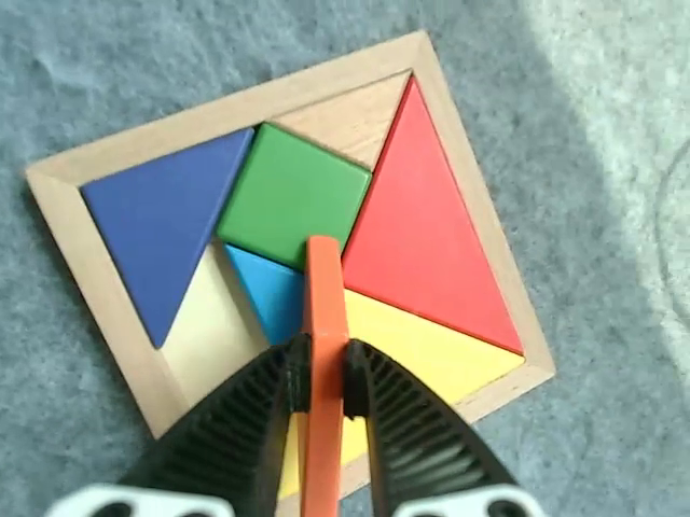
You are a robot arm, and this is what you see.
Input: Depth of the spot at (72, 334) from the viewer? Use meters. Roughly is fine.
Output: The camera is 0.13 meters from the spot at (72, 334).
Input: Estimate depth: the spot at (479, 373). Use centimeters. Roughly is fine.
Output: That's 16 centimeters.
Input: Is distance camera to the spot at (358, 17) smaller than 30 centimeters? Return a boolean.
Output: True
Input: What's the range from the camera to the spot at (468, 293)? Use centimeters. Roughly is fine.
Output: About 16 centimeters from the camera.
